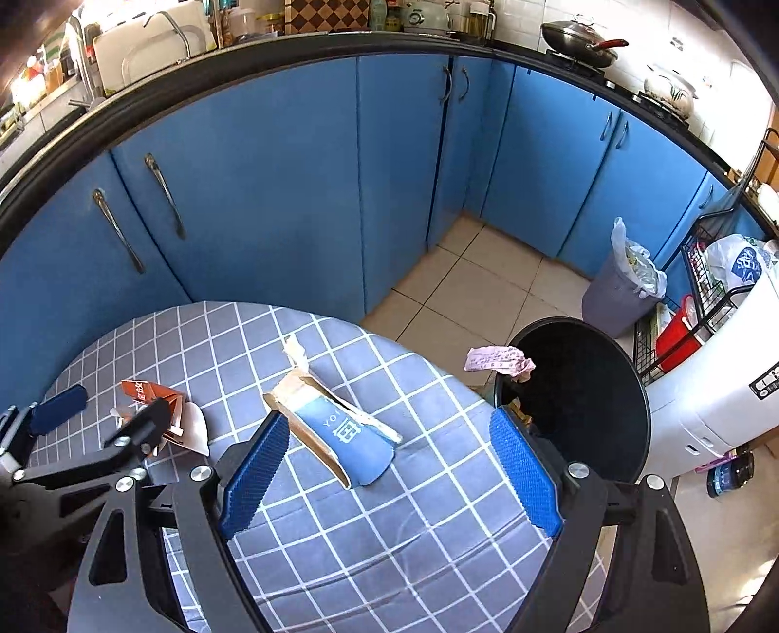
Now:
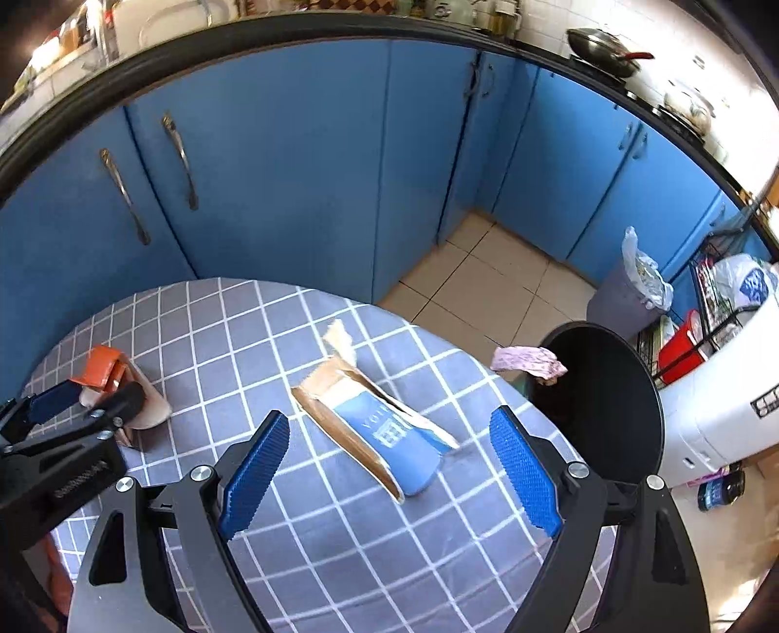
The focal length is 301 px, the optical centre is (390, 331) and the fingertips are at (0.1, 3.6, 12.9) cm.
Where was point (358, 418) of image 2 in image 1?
[319, 418]
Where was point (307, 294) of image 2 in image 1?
[278, 312]
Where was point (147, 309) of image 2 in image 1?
[144, 332]
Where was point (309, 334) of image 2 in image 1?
[279, 347]
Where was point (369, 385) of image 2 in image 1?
[323, 389]
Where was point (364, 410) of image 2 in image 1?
[324, 411]
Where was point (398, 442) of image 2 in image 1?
[352, 438]
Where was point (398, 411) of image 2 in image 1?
[348, 411]
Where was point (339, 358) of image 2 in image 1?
[299, 367]
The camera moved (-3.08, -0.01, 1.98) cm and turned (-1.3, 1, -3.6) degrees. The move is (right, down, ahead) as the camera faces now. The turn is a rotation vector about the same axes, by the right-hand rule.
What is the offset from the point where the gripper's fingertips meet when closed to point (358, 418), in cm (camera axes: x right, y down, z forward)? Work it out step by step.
In image 1: (319, 418)
Lens distortion: too large to triangulate
Depth ≈ 12.7 cm
Right of the camera = (x - centre x) × depth / focal length = (358 - 390) × 12.7 / 301 = -1.4 cm
Down from the camera = (y - centre y) × depth / focal length = (418 - 331) × 12.7 / 301 = 3.7 cm
Offset = (right, down, depth) - fingertips = (-1.4, 3.7, 12.7) - (0.1, 3.6, 12.9) = (-1.5, 0.1, -0.2) cm
Would the fingertips close on that exact spot? yes
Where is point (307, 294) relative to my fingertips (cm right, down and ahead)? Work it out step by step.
In image 1: (278, 312)
Lens distortion: too large to triangulate
Depth ≈ 18.7 cm
Right of the camera ≈ -5.3 cm
Down from the camera ≈ -2.4 cm
Offset = (right, down, depth) - fingertips = (-5.3, -2.4, 18.7) - (0.1, 3.6, 12.9) = (-5.4, -6.0, 5.8) cm
Would the fingertips close on that exact spot? no
